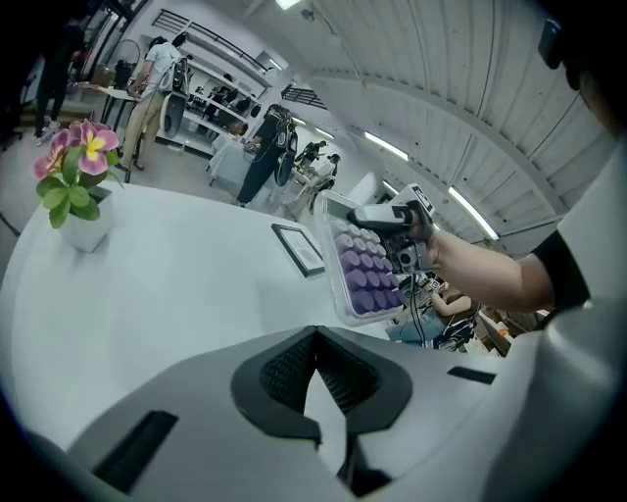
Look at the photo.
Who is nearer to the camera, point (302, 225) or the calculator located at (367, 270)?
the calculator located at (367, 270)

